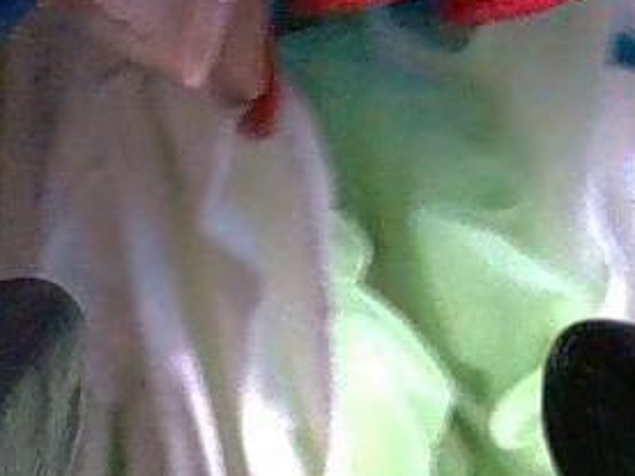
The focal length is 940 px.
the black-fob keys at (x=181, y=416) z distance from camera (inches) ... No black-fob keys visible.
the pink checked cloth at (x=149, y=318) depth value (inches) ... Can't see any pink checked cloth.
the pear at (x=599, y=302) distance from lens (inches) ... Not in view.
the spot at pixel (x=235, y=219) observed depth (inches) ... 9
can see the white cloth ... 1.
